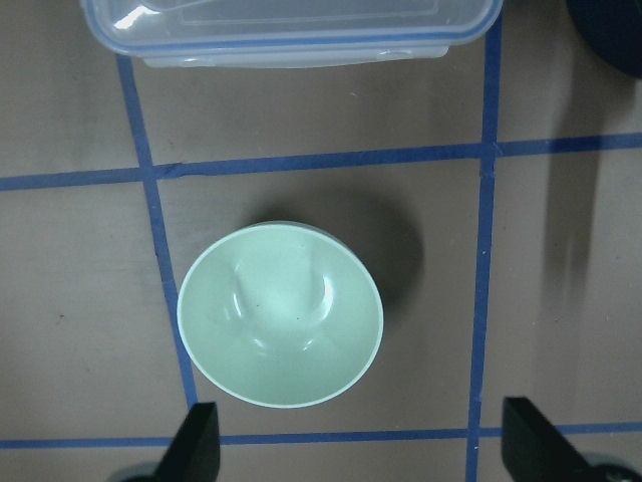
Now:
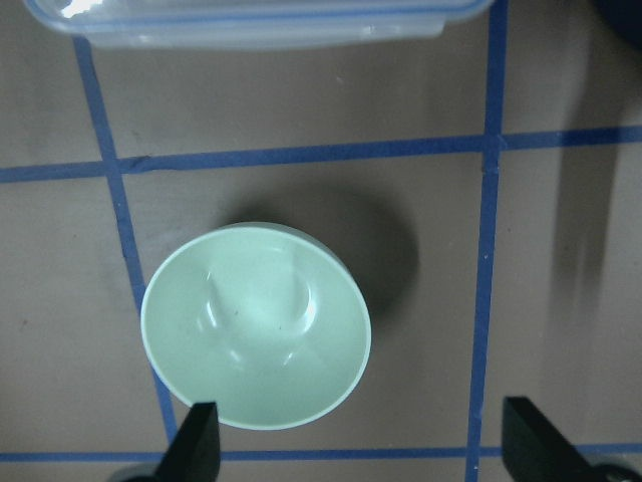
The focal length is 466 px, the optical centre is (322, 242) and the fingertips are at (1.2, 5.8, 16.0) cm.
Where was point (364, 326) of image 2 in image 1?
[376, 315]
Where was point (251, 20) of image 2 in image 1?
[283, 43]
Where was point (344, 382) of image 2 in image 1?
[357, 366]
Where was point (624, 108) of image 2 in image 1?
[605, 119]
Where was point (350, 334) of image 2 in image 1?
[363, 323]
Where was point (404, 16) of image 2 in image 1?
[414, 41]
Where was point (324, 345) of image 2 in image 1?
[339, 333]
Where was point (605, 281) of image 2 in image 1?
[591, 274]
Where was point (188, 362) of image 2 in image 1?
[216, 348]
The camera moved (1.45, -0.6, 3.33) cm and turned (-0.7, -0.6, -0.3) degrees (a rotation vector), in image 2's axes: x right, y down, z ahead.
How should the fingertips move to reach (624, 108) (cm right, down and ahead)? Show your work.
Same point in image 1: (605, 119)
Lens distortion: small
With the camera's turn undone = (605, 119) rotated by (0.7, 0.6, 0.3) degrees = (613, 114)
Parallax in x = 613 - 624 = -11 px
Pixels from centre = 613 - 322 = 291 px
Depth = (focal length * move right - pixels from centre * move ahead) / parallax = (466 * 1.45 - 291 * 3.33) / (-11) = (675.7 - 969.03) / (-11) = -293.33 / (-11) = 26.7 cm
Right of the camera = (x - centre x) * depth / focal length = (624 - 322) * 26.7 / 466 = 17.3 cm
Down from the camera = (y - centre y) * depth / focal length = (108 - 242) * 26.7 / 466 = -7.7 cm
From the fingertips = (right, down, depth) - fingertips = (17.3, -7.7, 26.7) - (1.2, 5.8, 16.0) = (16.1, -13.5, 10.7) cm
Between the fingers? no
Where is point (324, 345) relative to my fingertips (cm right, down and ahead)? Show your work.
Same point in image 1: (339, 333)
Lens distortion: small
With the camera's turn undone = (339, 333) rotated by (0.7, 0.6, 0.3) degrees = (343, 327)
Parallax in x = 343 - 324 = 19 px
Pixels from centre = 343 - 322 = 21 px
Depth = (focal length * move right - pixels from centre * move ahead) / parallax = (466 * 1.45 - 21 * 3.33) / 19 = (675.7 - 69.93) / 19 = 605.77 / 19 = 31.9 cm
Right of the camera = (x - centre x) * depth / focal length = (324 - 322) * 31.9 / 466 = 0.1 cm
Down from the camera = (y - centre y) * depth / focal length = (345 - 242) * 31.9 / 466 = 7.1 cm
From the fingertips = (right, down, depth) - fingertips = (0.1, 7.1, 31.9) - (1.2, 5.8, 16.0) = (-1.1, 1.3, 15.9) cm
Between the fingers? no
